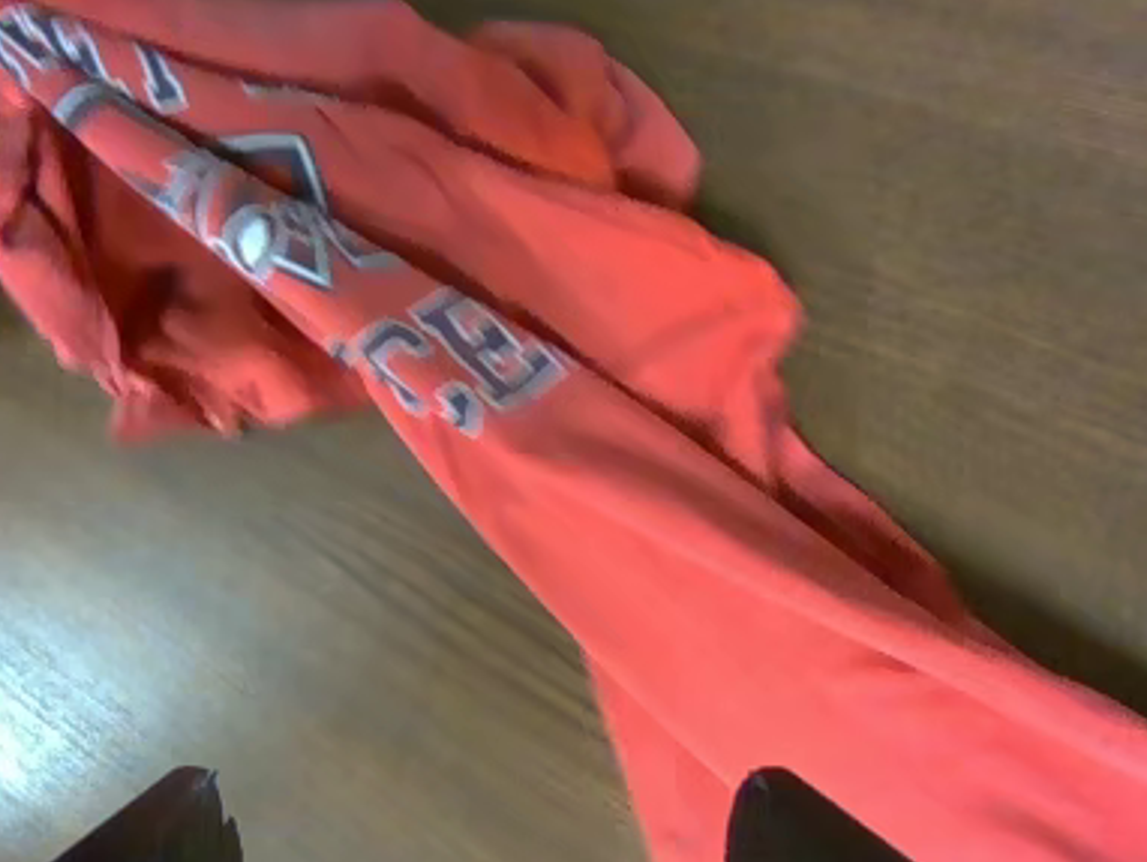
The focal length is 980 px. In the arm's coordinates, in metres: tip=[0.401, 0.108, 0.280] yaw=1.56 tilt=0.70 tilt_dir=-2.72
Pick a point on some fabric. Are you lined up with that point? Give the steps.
Fabric: pixel (265, 184)
Going straight down, the gripper lands at: (736, 700)
Error right in the picture ≈ -0.172 m
Error up in the picture ≈ 0.205 m
Picture right, in the arm's axes = (cos(yaw), sin(yaw)) = (cos(1.56), sin(1.56)) = (0.011, 1.000)
Picture up, in the arm's axes = (-sin(yaw), cos(yaw)) = (-1.000, 0.011)
Move = error right × picture right + error up × picture up = -0.172 × (0.011, 1.000) + 0.205 × (-1.000, 0.011) = (-0.207, -0.170) m
Target = tip + move = (0.401, 0.108) + (-0.207, -0.170) = (0.194, -0.062) m
Length of the move = √((-0.207)² + (-0.170)²) = 0.268 m
Lined up (within 0.02 m)? 0.268 ≥ 0.02, so no
